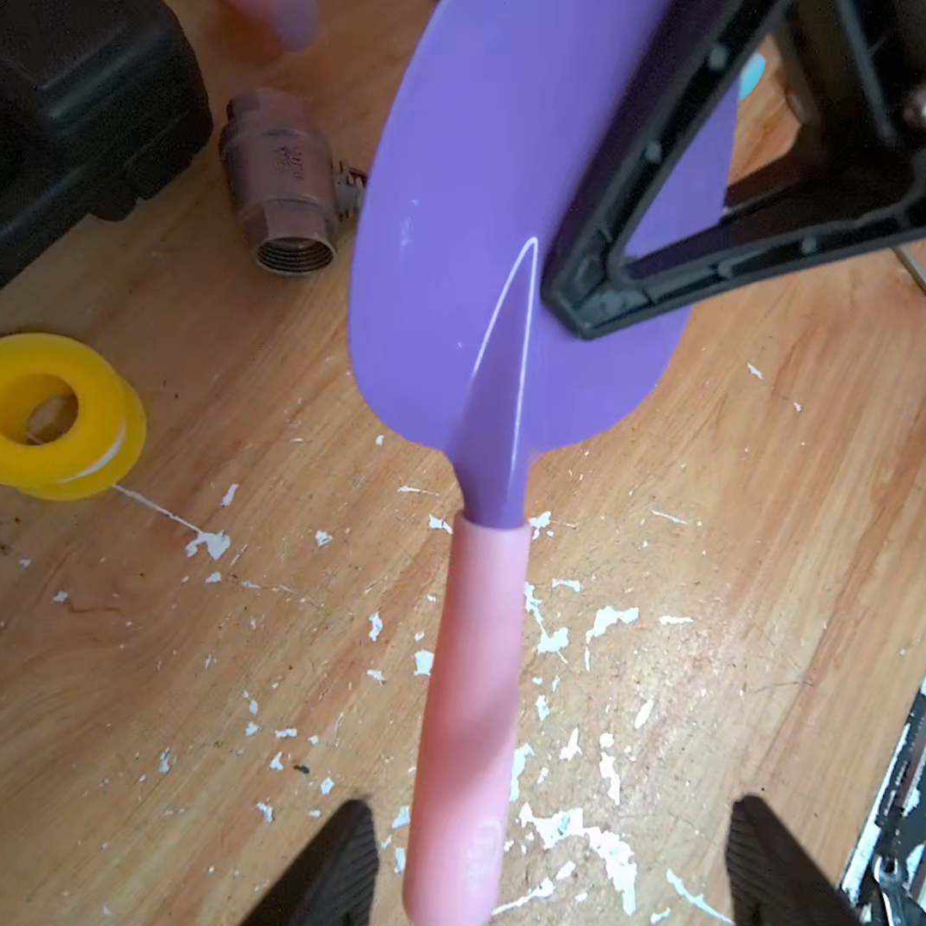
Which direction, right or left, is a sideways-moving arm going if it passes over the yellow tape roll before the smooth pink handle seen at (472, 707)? right
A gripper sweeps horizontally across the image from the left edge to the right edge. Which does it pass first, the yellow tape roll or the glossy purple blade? the yellow tape roll
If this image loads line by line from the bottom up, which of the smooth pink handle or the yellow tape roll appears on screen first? the smooth pink handle
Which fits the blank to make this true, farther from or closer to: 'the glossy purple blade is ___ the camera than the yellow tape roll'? closer to
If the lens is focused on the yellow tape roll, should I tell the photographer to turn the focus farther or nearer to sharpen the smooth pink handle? nearer
